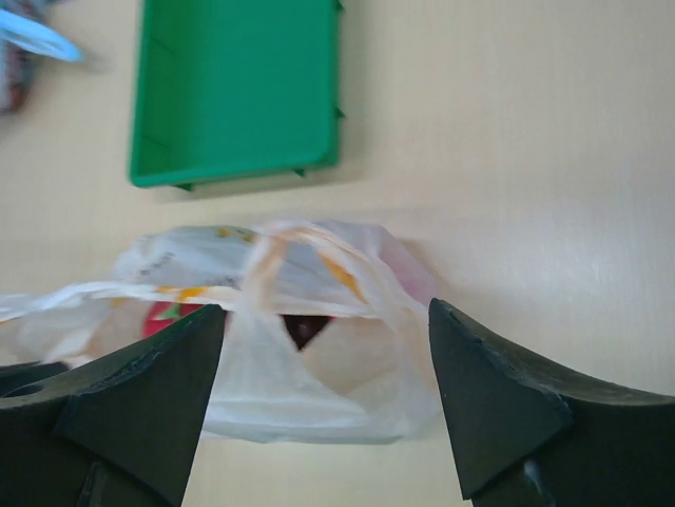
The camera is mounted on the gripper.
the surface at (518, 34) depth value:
39.2 cm
